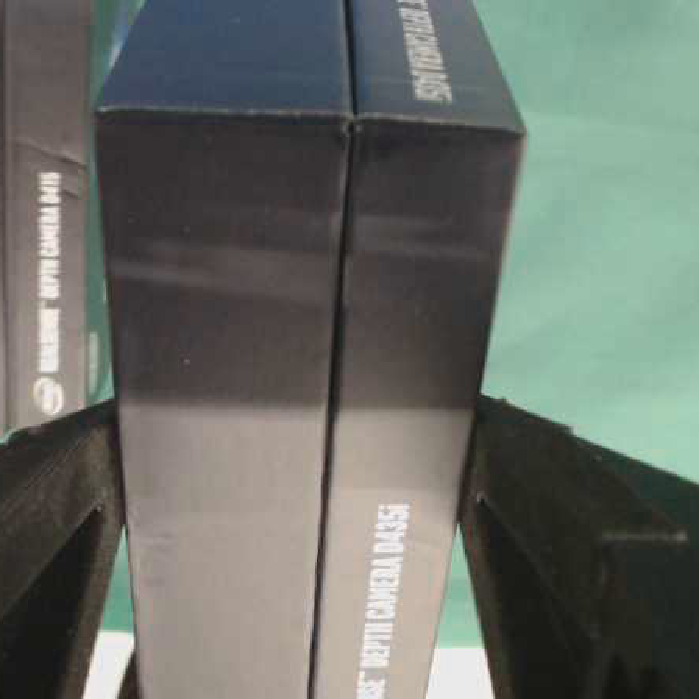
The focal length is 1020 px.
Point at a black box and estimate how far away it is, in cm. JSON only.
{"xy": [303, 312], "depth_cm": 11.7}
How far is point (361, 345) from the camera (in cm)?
12.1
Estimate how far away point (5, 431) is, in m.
0.305
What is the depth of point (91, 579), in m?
0.132
